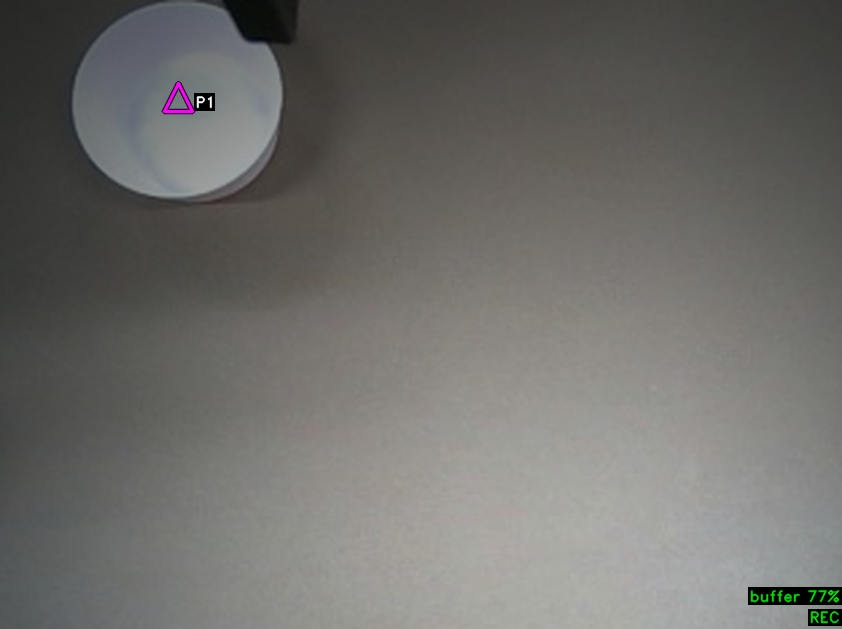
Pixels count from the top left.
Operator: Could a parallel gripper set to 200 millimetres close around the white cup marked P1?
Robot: yep
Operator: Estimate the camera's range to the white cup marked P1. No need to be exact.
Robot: roughly 635 millimetres
